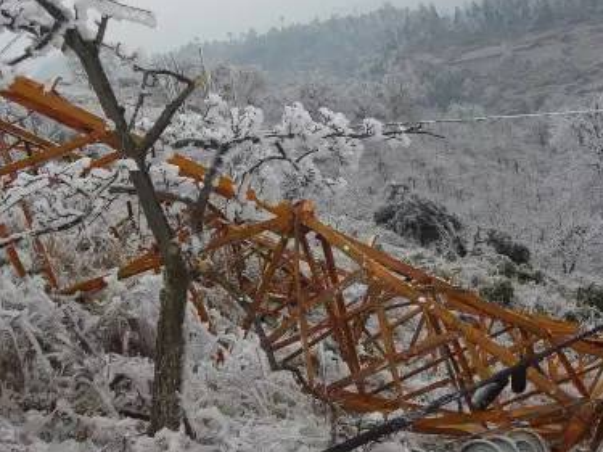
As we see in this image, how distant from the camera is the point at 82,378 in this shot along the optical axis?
473 cm

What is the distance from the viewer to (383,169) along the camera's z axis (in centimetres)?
7887

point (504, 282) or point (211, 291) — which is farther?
point (504, 282)

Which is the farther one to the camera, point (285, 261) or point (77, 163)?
point (285, 261)

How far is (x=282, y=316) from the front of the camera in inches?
314

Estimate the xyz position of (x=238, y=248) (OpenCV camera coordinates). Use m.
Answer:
(-0.59, 0.21, 6.88)

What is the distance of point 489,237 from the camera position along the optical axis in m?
29.8

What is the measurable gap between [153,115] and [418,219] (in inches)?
954

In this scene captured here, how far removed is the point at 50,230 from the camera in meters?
4.06

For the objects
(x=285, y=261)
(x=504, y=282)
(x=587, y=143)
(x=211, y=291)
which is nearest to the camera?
(x=285, y=261)

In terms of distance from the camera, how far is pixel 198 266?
3848 mm

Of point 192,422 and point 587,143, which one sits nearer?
point 192,422

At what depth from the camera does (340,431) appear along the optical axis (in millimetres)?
4745

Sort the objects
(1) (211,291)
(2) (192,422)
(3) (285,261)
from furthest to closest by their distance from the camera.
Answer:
(1) (211,291) → (3) (285,261) → (2) (192,422)

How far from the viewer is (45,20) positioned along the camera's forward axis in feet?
10.5

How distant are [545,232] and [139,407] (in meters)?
55.6

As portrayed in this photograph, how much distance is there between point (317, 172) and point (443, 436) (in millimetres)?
2184

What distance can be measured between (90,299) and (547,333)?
11.5 feet

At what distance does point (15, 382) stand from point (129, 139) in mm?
2038

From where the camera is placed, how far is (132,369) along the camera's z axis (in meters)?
4.87

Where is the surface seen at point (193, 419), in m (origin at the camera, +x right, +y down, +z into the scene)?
(-0.57, 1.02, 3.88)

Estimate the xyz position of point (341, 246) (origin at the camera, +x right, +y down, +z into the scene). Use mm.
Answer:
(292, 151, 5235)

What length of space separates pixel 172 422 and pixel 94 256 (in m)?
3.78
